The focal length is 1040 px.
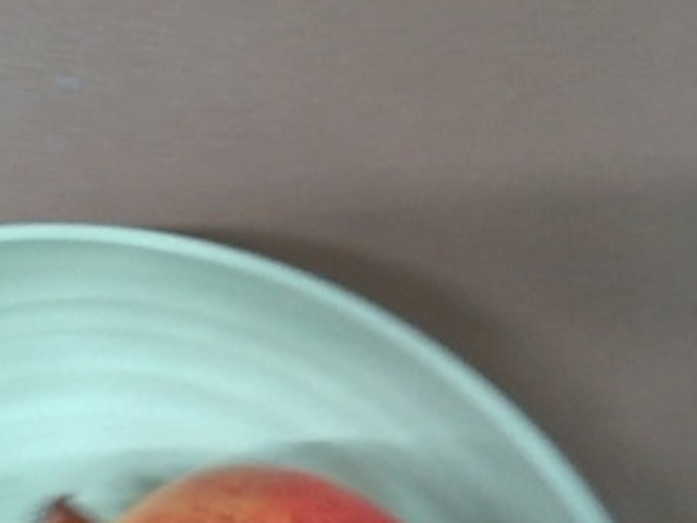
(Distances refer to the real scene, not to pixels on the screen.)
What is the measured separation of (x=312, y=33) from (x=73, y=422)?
8.9 cm

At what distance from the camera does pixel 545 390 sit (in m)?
0.206

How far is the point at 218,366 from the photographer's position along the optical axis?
196 millimetres

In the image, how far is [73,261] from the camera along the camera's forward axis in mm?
187

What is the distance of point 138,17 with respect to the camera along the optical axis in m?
0.199

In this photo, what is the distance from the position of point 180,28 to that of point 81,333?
0.202 feet

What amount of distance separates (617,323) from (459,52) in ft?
0.195

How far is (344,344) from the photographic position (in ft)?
0.614

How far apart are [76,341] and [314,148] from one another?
5.9 cm

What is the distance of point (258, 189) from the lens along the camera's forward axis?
202mm

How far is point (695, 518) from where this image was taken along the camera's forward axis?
0.683 ft

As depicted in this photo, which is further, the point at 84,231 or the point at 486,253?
the point at 486,253

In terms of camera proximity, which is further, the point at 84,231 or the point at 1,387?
the point at 1,387

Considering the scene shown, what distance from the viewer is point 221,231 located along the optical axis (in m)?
0.203

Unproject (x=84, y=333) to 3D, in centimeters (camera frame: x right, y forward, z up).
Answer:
(-5.1, 19.6, -1.4)

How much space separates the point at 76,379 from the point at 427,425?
2.70 inches

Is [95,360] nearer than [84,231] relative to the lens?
No

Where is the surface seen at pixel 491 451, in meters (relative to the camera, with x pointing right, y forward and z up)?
(0.025, 0.188, -0.034)

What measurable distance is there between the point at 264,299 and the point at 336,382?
2.1 centimetres

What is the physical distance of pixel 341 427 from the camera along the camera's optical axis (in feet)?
0.644

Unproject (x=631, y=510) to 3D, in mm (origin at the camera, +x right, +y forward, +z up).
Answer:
(55, 208, -49)
